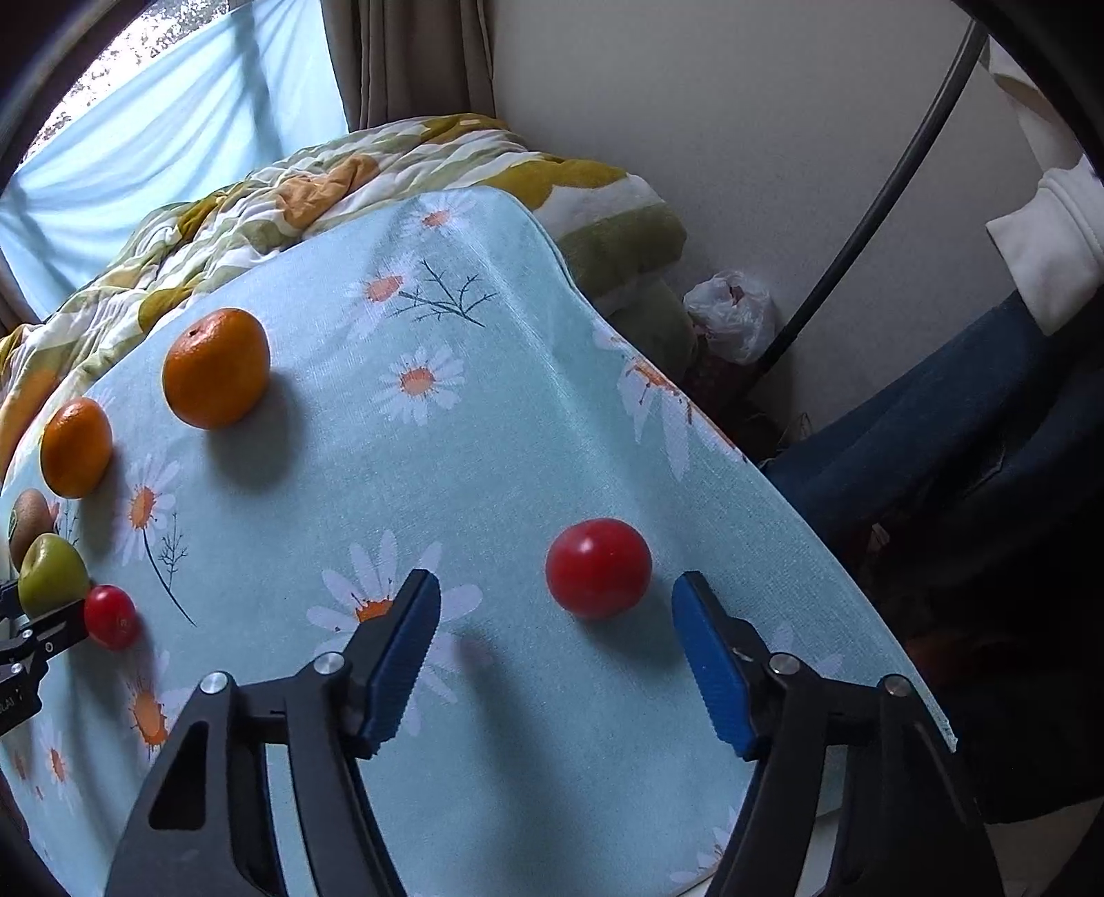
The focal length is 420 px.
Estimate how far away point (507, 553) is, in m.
0.141
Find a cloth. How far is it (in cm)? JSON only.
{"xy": [557, 758], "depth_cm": 11.0}
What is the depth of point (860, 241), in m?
0.253
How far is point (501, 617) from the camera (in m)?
0.131
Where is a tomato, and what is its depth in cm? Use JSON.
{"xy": [599, 562], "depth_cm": 11.0}
